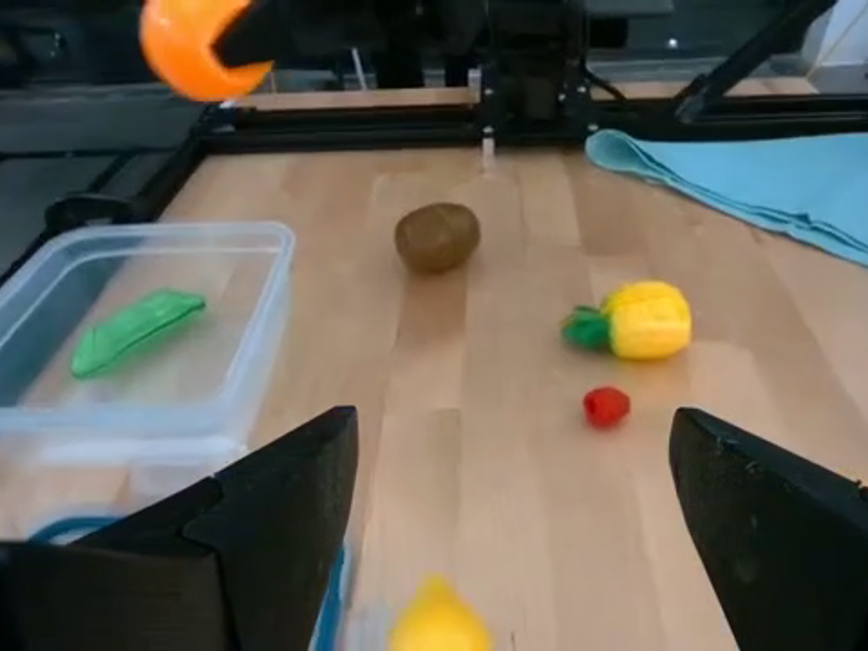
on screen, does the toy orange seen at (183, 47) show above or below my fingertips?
above
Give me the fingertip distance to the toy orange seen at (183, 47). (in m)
0.245
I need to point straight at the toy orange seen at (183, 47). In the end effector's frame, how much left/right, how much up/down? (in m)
0.135 to the left, 0.085 up
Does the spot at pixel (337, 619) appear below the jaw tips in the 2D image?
yes
